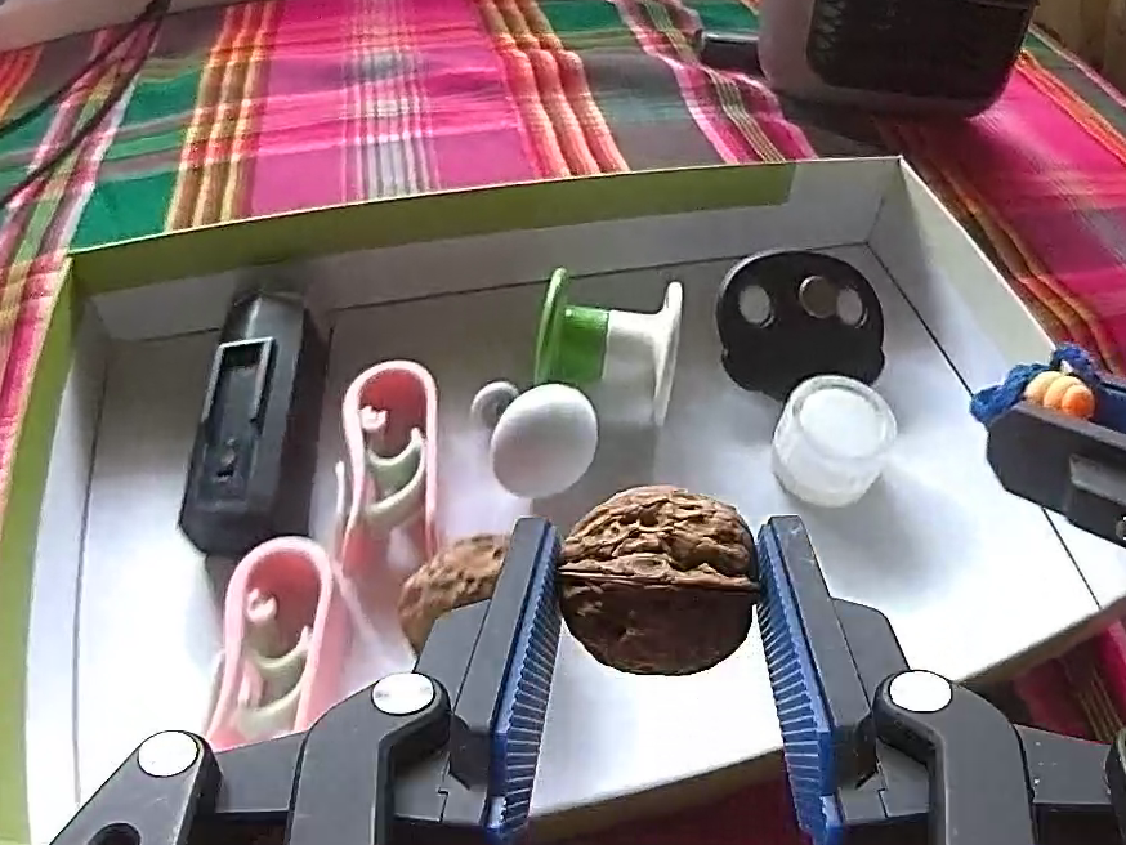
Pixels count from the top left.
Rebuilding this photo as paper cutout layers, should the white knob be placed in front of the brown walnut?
no
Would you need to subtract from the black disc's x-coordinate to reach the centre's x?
yes
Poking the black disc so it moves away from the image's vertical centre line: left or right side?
left
